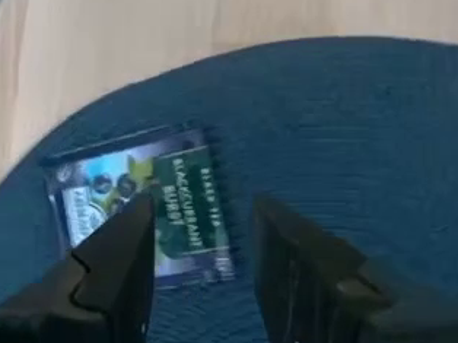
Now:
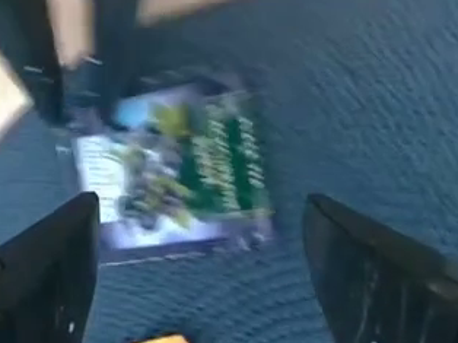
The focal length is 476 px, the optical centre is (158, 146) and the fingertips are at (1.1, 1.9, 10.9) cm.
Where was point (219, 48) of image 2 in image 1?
[184, 110]
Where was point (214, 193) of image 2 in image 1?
[183, 233]
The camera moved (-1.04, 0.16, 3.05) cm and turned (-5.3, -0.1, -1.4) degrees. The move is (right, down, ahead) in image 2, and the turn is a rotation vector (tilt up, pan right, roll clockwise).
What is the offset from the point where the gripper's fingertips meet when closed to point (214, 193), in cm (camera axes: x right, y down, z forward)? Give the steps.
In image 1: (183, 233)
Lens distortion: small
Corrected for the turn = (183, 233) rotated by (5.3, 0.1, 1.4) degrees = (182, 189)
Shift in x = 182 − 214 = -32 px
Pixels from centre = 182 − 158 = 24 px
Depth = (focal length × move right − pixels from centre × move ahead) ÷ shift = (476 × (-1.04) − 24 × 3.05) ÷ (-32) = (-495.04 − 73.2) ÷ (-32) = -568.24 ÷ (-32) = 17.8 cm
Right of the camera = (x − centre x) × depth ÷ focal length = (214 − 158) × 17.8 ÷ 476 = 2.1 cm
Down from the camera = (y − centre y) × depth ÷ focal length = (193 − 146) × 17.8 ÷ 476 = 1.8 cm
From the fingertips = (right, down, depth) − fingertips = (2.1, 1.8, 17.8) − (1.1, 1.9, 10.9) = (1.0, -0.1, 6.9) cm
Would closing now pinch that exact spot? no
